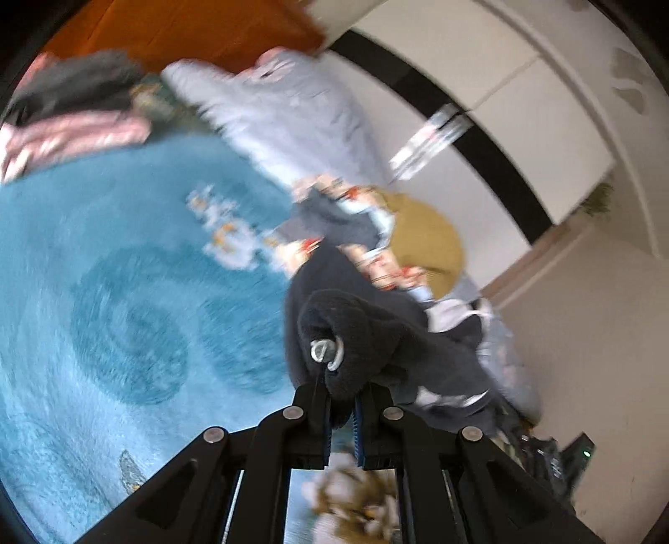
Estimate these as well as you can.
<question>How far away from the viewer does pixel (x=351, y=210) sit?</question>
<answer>Around 51.9 cm</answer>
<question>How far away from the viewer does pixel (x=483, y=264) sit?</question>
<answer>Around 166.7 cm</answer>
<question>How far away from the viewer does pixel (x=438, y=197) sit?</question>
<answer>Around 156.0 cm</answer>
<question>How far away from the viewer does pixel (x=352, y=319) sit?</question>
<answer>Around 10.8 cm</answer>
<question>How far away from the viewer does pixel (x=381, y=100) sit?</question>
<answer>Around 133.7 cm</answer>
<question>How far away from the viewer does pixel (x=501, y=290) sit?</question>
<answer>Around 288.8 cm</answer>
